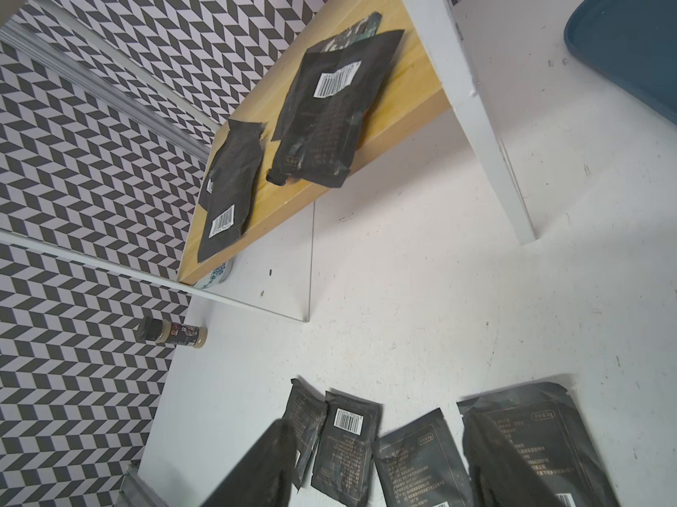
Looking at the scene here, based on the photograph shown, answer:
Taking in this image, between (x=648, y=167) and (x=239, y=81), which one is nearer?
(x=648, y=167)

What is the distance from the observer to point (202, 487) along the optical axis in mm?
405

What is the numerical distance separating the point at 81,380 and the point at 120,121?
0.53 meters

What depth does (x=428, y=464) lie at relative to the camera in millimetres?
216

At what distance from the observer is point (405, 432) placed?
236mm

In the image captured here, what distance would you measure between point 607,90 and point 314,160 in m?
0.26

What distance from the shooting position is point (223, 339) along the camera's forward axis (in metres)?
0.51

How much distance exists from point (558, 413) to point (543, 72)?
282 millimetres

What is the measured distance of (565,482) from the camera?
15.9cm

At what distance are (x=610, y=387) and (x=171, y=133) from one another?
90.6cm

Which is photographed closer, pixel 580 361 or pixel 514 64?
pixel 580 361

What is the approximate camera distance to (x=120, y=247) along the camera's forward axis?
66.9 centimetres

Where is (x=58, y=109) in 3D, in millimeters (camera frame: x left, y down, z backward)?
(566, -272, -628)

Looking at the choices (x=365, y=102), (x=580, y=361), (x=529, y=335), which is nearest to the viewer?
(x=365, y=102)

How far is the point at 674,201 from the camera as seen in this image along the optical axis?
17.1cm

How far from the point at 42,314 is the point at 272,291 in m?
0.47

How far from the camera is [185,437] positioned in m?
0.48

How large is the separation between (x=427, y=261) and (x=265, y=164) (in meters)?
0.17

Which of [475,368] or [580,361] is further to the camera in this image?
[475,368]

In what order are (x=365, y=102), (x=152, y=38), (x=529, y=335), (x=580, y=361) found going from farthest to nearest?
(x=152, y=38) > (x=529, y=335) > (x=580, y=361) > (x=365, y=102)

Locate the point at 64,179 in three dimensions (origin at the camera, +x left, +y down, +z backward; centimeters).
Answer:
(55.4, -13.9, -62.2)

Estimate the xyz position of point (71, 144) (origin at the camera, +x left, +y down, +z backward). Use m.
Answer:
(0.551, -0.210, -0.635)

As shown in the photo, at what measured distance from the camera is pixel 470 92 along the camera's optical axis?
12.1 centimetres
